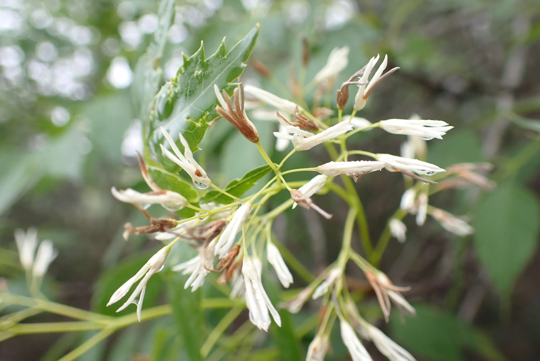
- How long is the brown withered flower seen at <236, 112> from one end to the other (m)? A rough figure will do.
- 0.01 meters
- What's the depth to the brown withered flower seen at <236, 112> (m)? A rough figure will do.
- 0.07 meters
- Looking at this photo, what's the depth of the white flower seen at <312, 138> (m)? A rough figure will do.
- 0.07 meters
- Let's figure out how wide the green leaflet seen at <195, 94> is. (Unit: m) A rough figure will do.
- 0.01 meters
